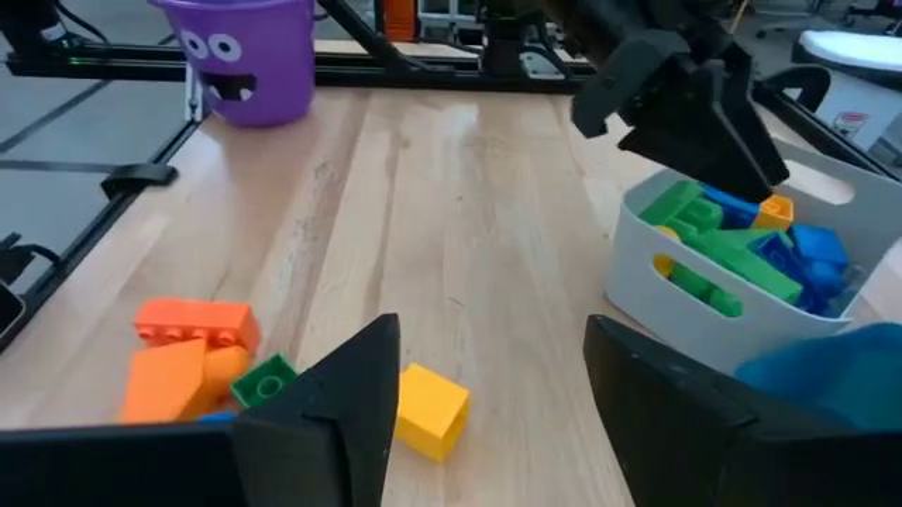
With only the camera's flash as light, would the yellow brick at (433, 400) receive more flash light than the blue brick at (740, 218)?

Yes.

Suppose the green brick at (258, 386) is slid to the left in the camera's view while the gripper stays still. Relative to the gripper, is the green brick at (258, 386) moving toward it or away from it?

Away from it.

If the yellow brick at (433, 400) and the orange brick at (174, 318) swapped places, which one would move leftward in the picture, the yellow brick at (433, 400) or the orange brick at (174, 318)?

The yellow brick.

If a curtain were drawn across the photo starting from the left edge, would the blue brick at (740, 218) be hidden before the centre is?

No.

